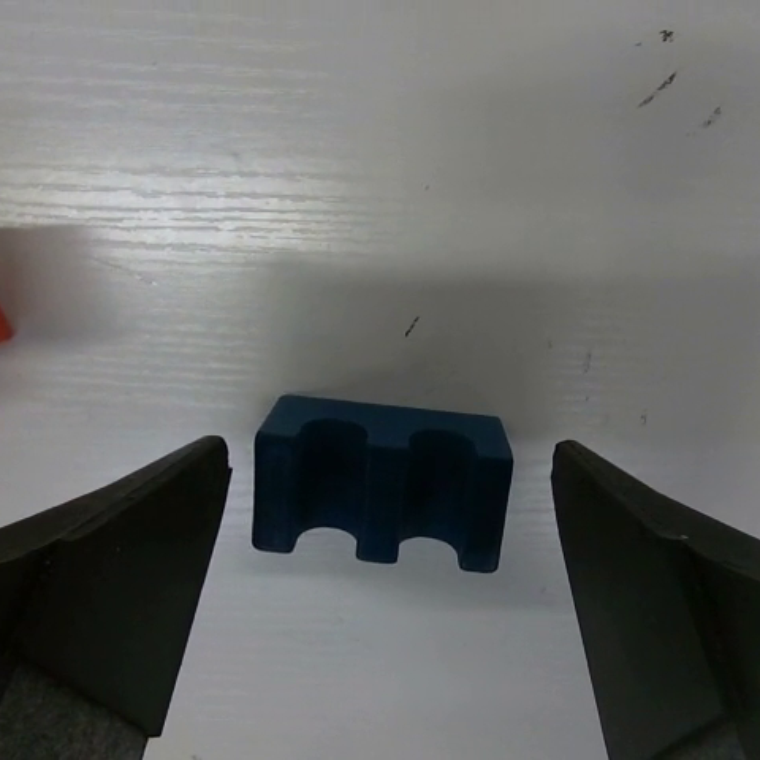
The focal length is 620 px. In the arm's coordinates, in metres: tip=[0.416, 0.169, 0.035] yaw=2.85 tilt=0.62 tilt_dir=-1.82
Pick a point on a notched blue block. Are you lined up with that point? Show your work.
Notched blue block: pixel (377, 474)
Spot straight below the gripper: (387, 455)
Gap right in the image: about -0.002 m
Gap up in the image: about -0.002 m
Image right, in the arm's axes = (cos(yaw), sin(yaw)) = (cos(2.85), sin(2.85)) = (-0.958, 0.287)
Image up, in the arm's axes = (-sin(yaw), cos(yaw)) = (-0.287, -0.958)
Move = gap right * image right + gap up * image up = -0.002 * (-0.958, 0.287) + (-0.002) * (-0.287, -0.958) = (0.002, 0.001) m
New position = tip + move = (0.416, 0.169) + (0.002, 0.001) = (0.418, 0.170) m
Distance to move = sqrt(0.002^2 + 0.001^2) = 0.002 m
Lined up (within 0.02 m)? 0.002 < 0.02, so yes
